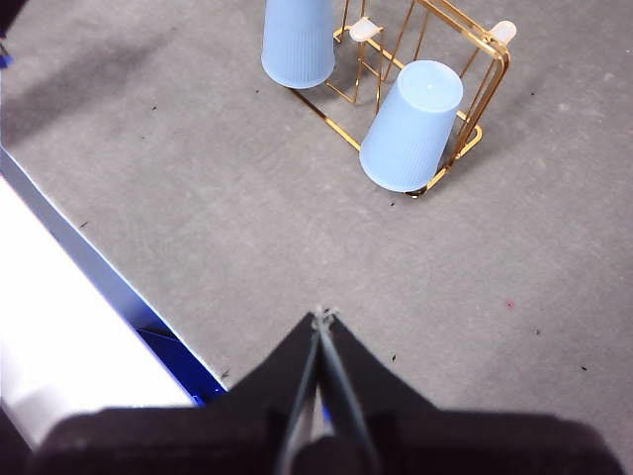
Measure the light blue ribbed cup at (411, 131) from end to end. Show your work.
Real size: about 12.5 cm
Opposite edges: (384, 187), (445, 65)
Apparent size = sqrt((445 - 384)^2 + (187 - 65)^2) = 136 px
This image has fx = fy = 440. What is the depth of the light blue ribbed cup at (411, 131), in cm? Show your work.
Distance = focal length * real size / apparent size = 440 * 12.5 / 136 = 40.4 cm
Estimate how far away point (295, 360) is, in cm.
9.7
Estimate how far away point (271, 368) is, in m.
0.094
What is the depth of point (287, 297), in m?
0.451
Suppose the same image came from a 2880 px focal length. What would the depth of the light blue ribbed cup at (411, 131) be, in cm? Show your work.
Distance = focal length * real size / apparent size = 2880 * 12.5 / 136 = 264.7 cm
